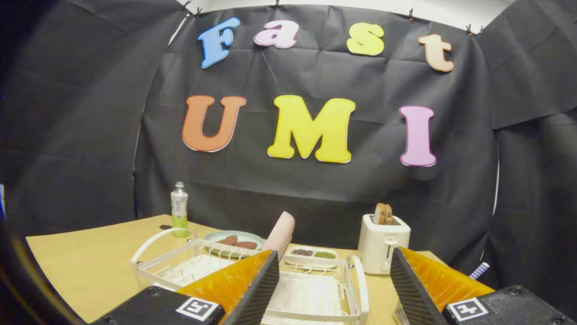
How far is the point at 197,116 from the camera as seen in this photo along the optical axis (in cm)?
99.4

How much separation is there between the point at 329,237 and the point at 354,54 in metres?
0.93

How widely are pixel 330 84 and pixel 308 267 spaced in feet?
2.63

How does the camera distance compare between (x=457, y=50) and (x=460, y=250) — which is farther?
(x=457, y=50)

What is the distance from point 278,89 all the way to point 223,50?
1.399 ft

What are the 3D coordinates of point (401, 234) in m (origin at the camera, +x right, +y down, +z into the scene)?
(0.268, 0.205, 0.485)

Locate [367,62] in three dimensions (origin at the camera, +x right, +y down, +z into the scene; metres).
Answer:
(0.333, -0.528, 0.904)

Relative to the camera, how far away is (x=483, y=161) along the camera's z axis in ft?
2.37

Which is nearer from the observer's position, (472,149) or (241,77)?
(472,149)

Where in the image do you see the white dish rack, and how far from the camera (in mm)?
(317,299), 373 mm

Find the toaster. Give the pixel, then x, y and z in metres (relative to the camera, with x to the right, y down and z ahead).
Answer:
[383,242], at (0.225, 0.231, 0.498)

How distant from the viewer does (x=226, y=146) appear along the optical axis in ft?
3.14

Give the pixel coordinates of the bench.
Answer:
[90, 271]

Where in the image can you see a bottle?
(180, 208)

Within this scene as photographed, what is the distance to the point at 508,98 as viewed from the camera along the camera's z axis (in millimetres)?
601

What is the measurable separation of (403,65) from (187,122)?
41.40 inches

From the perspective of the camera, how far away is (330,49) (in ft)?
3.06

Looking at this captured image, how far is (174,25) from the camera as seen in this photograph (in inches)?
38.18

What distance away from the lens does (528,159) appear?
0.49m

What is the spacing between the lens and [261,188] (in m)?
0.92

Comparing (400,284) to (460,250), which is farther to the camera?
(460,250)
